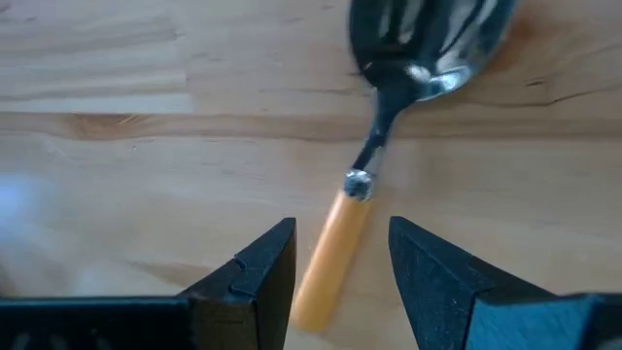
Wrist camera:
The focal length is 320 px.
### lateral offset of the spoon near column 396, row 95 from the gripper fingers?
1.5 cm to the right.

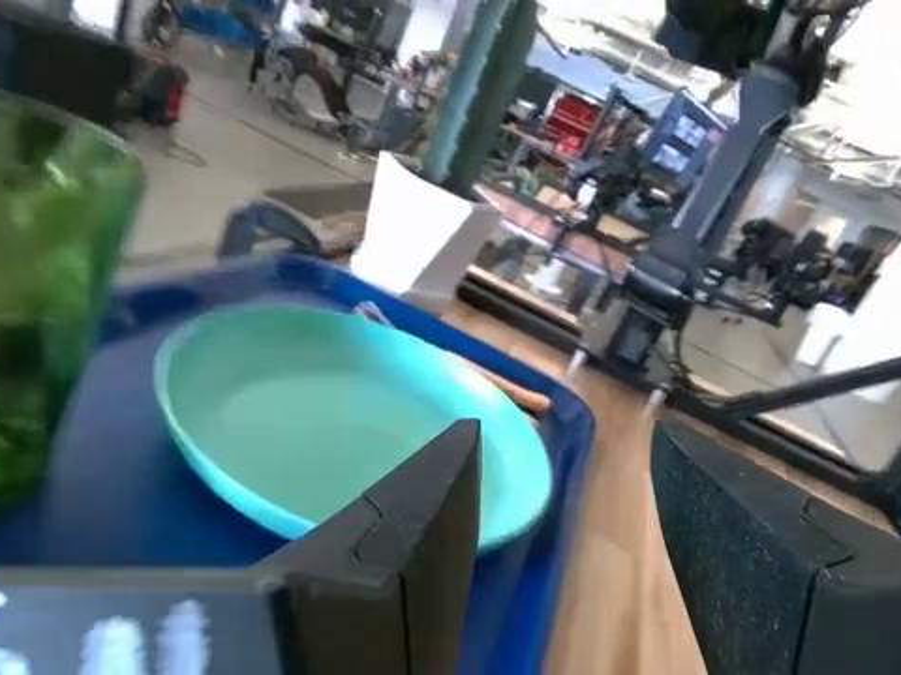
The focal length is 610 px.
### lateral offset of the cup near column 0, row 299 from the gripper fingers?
19.9 cm to the left.

